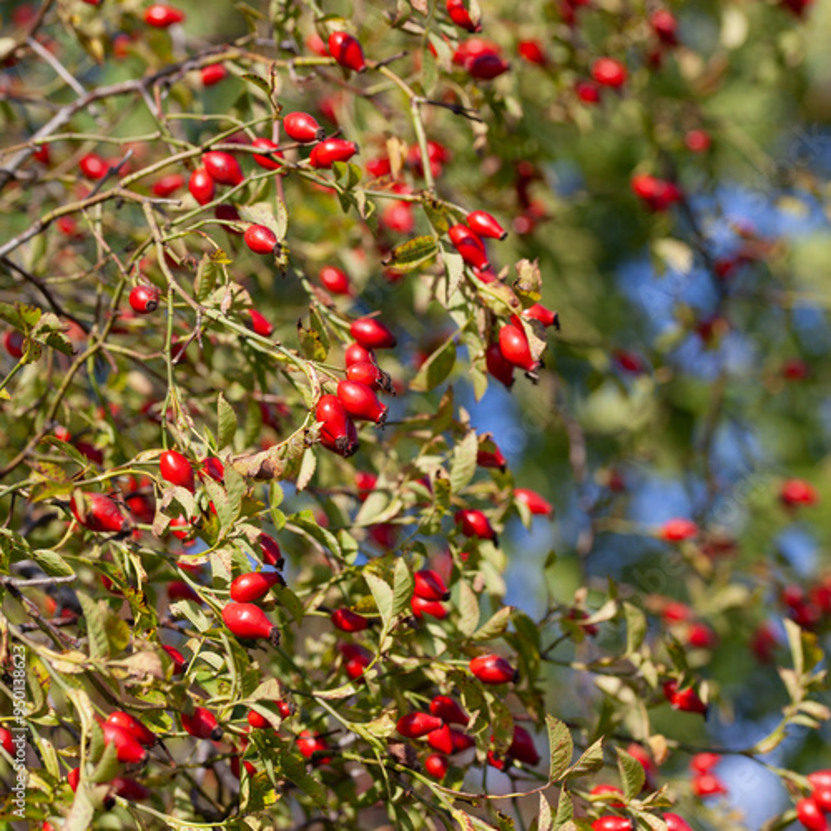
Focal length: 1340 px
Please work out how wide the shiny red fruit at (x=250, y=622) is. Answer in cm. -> 1.1
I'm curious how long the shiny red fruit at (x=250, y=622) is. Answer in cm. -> 1.9
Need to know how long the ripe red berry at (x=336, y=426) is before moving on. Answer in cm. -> 2.1
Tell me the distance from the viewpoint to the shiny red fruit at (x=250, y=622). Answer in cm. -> 41.7
